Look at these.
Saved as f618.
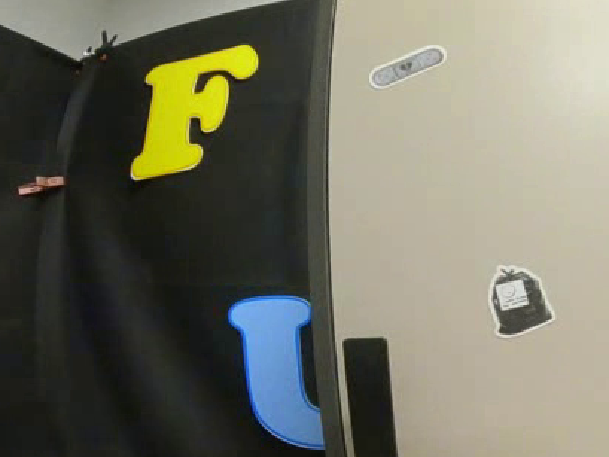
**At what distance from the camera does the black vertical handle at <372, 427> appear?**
0.330 m

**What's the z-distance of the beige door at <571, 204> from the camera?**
0.292 m

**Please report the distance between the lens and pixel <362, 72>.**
0.389 m

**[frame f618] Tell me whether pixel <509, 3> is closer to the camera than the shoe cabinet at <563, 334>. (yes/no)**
no

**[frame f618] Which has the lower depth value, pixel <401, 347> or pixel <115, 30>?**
pixel <401, 347>

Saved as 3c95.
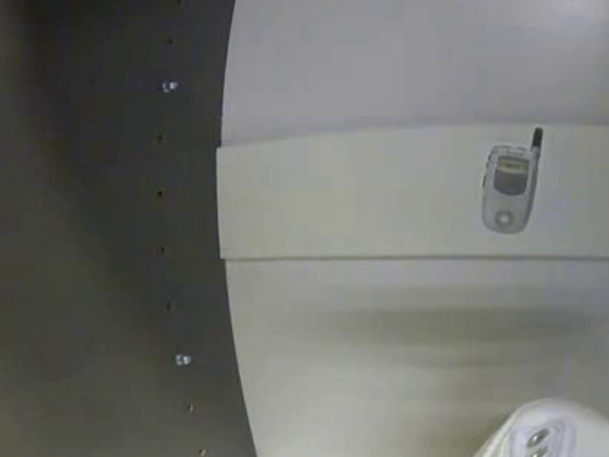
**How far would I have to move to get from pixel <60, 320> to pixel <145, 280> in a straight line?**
0.057 m

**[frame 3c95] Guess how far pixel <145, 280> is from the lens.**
0.234 m

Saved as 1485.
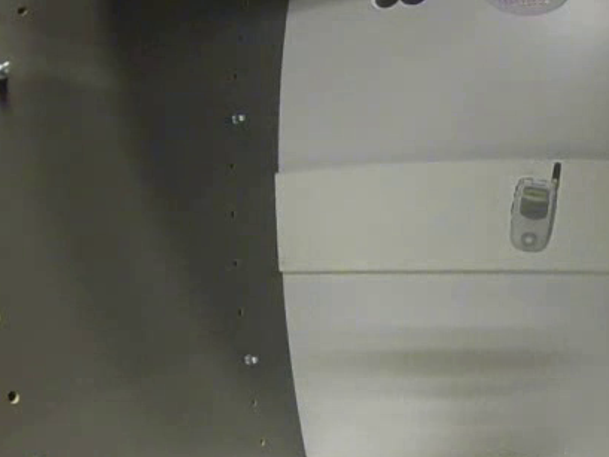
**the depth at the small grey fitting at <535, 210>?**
0.259 m

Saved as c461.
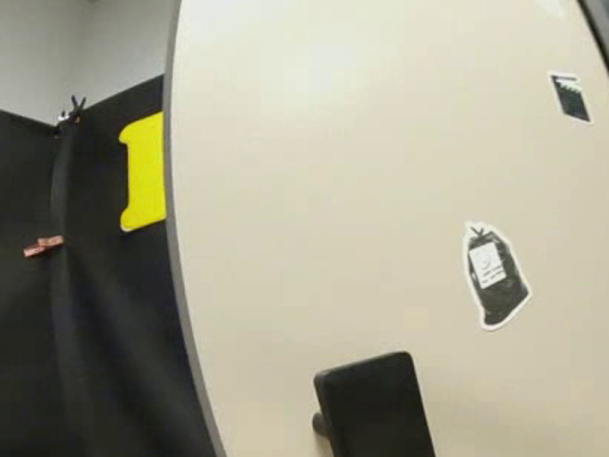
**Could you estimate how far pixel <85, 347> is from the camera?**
1.027 m

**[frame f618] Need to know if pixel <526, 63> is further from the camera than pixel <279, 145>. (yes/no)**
no

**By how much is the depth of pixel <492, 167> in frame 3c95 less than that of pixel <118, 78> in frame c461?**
1.061 m

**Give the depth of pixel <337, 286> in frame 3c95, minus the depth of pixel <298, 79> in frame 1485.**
-0.066 m

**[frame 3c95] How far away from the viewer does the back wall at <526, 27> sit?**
0.218 m

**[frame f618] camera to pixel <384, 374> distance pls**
0.333 m

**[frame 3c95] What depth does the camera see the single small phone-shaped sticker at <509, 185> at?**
0.222 m

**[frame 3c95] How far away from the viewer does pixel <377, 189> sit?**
0.251 m

